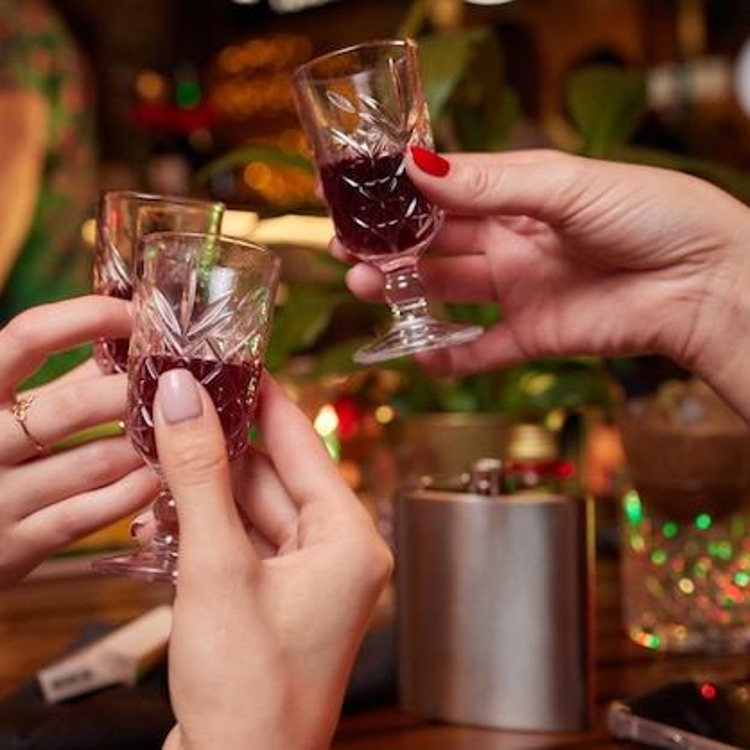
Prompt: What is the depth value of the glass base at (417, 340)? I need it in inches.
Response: 24.9 in

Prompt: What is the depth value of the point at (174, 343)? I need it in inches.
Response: 21.3 in

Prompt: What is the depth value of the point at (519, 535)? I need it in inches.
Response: 24.3 in

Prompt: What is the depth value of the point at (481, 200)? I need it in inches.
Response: 23.3 in

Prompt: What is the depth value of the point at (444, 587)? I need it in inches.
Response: 24.8 in

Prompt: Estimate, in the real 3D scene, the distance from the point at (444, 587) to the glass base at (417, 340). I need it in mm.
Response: 86 mm

